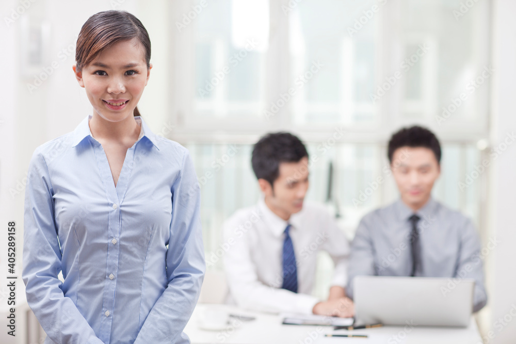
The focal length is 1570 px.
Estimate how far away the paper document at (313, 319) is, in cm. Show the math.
Edges: (283, 318), (353, 322)
Physical span across the view ≈ 20.9 cm
Span in pixels = √((353 - 283)² + (322 - 318)²) = 70 px
Distance from the camera = focal length · physical span / span in pixels = 1570 · 20.9 / 70 = 468.8 cm
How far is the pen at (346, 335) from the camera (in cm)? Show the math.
Edges: (324, 335), (367, 336)
Physical span across the view ≈ 12.5 cm
Span in pixels = √((367 - 324)² + (336 - 335)²) = 43 px
Distance from the camera = focal length · physical span / span in pixels = 1570 · 12.5 / 43 = 456.4 cm
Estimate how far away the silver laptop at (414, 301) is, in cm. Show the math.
Edges: (353, 300), (473, 303)
Physical span across the view ≈ 34.5 cm
Span in pixels = √((473 - 353)² + (303 - 300)²) = 120 px
Distance from the camera = focal length · physical span / span in pixels = 1570 · 34.5 / 120 = 451.4 cm
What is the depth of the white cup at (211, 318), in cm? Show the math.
Edges: (198, 319), (228, 319)
Physical span across the view ≈ 8.8 cm
Span in pixels = 228 - 198 = 30 px
Distance from the camera = focal length · physical span / span in pixels = 1570 · 8.8 / 30 = 460.5 cm
